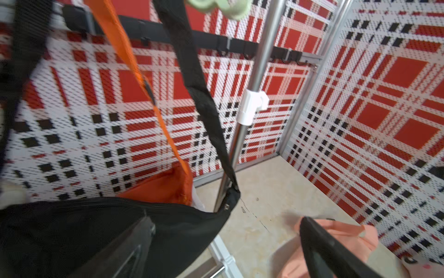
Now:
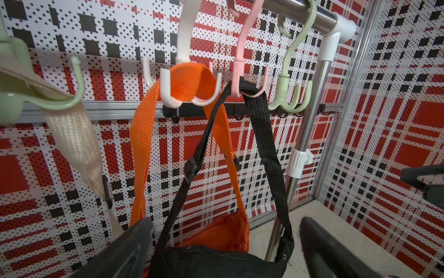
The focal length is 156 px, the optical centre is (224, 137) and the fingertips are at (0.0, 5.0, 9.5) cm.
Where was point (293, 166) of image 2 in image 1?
[242, 110]
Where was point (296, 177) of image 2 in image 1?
[245, 123]
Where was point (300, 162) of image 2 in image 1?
[249, 105]
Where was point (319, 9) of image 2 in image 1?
out of view
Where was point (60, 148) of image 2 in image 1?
out of view
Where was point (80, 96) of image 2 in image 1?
out of view
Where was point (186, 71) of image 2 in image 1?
out of view
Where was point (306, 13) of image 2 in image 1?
out of view
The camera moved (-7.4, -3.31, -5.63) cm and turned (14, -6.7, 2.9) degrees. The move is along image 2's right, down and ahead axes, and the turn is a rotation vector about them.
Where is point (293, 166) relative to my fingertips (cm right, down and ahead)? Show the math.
In image 1: (242, 110)
Lens distortion: small
Corrected for the turn = (242, 110) rotated by (-14, 6.7, -2.9) degrees = (260, 147)
Shift in x = 260 - 293 = -33 px
Pixels from centre = 260 - 224 = 36 px
Depth = (focal length * move right - pixels from centre * move ahead) / shift = (156 * (-7.4) - 36 * (-5.63)) / (-33) = (-1154.4 - (-202.68)) / (-33) = -951.72 / (-33) = 28.8 cm
Right of the camera ≈ 12.7 cm
Down from the camera ≈ 4.9 cm
From the fingertips = (right, down, depth) - fingertips = (12.7, 4.9, 28.8) - (0.0, 5.0, 9.5) = (12.7, -0.1, 19.3) cm
Would the fingertips close on that exact spot? no
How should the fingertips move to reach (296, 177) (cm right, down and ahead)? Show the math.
In image 1: (245, 123)
Lens distortion: small
Corrected for the turn = (245, 123) rotated by (-14, 6.7, -2.9) degrees = (264, 160)
Shift in x = 264 - 296 = -32 px
Pixels from centre = 264 - 224 = 40 px
Depth = (focal length * move right - pixels from centre * move ahead) / shift = (156 * (-7.4) - 40 * (-5.63)) / (-32) = (-1154.4 - (-225.2)) / (-32) = -929.2 / (-32) = 29.0 cm
Right of the camera ≈ 13.3 cm
Down from the camera ≈ 6.8 cm
From the fingertips = (right, down, depth) - fingertips = (13.3, 6.8, 29.0) - (0.0, 5.0, 9.5) = (13.3, 1.8, 19.5) cm
Would the fingertips close on that exact spot? no
